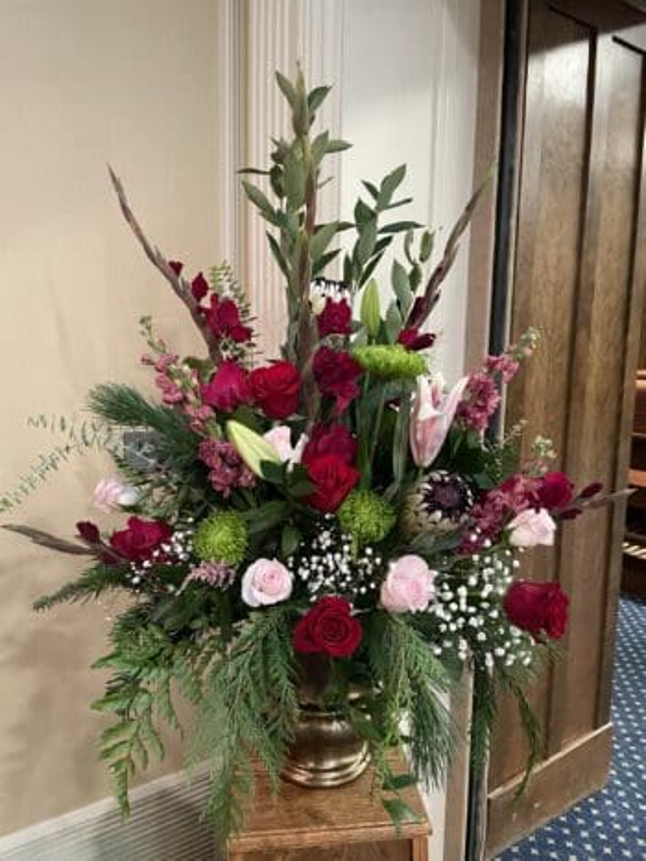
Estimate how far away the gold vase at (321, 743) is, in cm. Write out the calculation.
Endpoints: (285, 759), (370, 759)
Real size ≈ 13.0 cm
Apparent size = 370 - 285 = 85 px
Focal length ≈ 830 px
Depth = focal length * real size / apparent size = 830 * 13.0 / 85 = 126.9 cm
